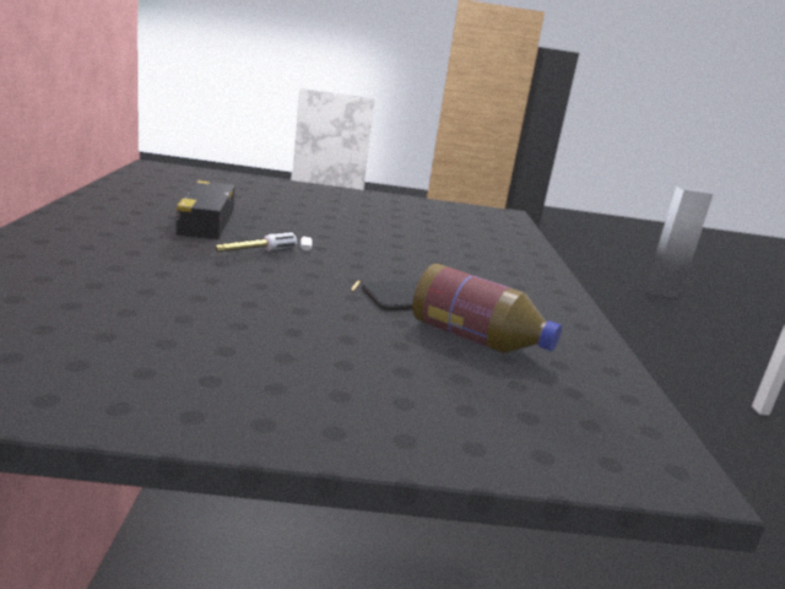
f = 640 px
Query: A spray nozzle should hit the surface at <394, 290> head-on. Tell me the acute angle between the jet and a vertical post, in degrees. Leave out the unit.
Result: 0
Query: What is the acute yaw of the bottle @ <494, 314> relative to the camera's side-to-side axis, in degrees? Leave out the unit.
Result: 33
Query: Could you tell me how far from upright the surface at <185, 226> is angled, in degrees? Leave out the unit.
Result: 0
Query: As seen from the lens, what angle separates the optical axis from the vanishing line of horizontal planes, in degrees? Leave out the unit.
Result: 22
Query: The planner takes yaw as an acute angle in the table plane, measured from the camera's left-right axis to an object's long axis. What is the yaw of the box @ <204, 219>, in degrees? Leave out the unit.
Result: 85
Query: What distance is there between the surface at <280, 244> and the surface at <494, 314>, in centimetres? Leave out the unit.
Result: 36.5
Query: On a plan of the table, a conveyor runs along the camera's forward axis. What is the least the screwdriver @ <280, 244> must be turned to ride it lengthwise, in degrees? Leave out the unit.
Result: 46
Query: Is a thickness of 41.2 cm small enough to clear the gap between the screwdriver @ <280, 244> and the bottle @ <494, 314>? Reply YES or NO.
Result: NO
